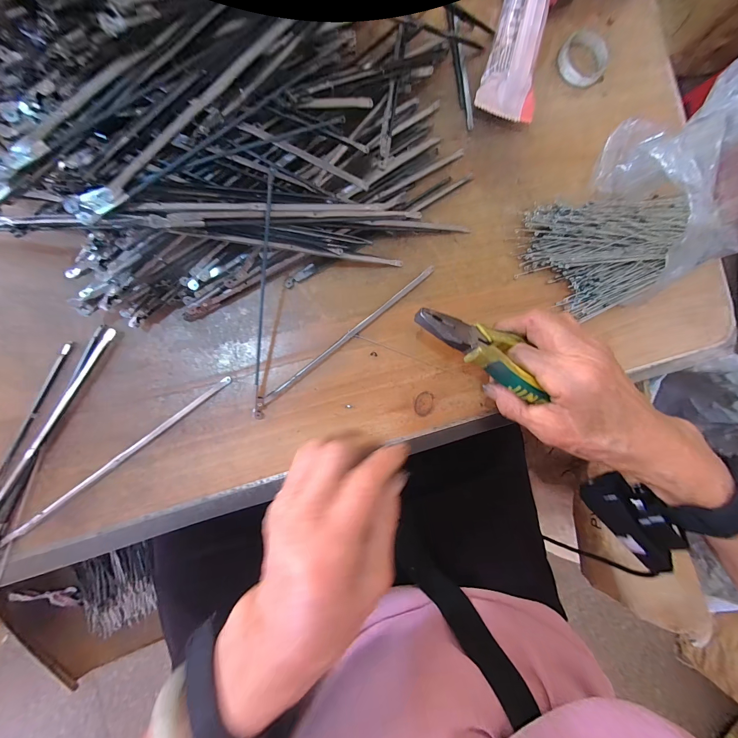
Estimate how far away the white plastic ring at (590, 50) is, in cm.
29.1
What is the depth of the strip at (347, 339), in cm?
24.8
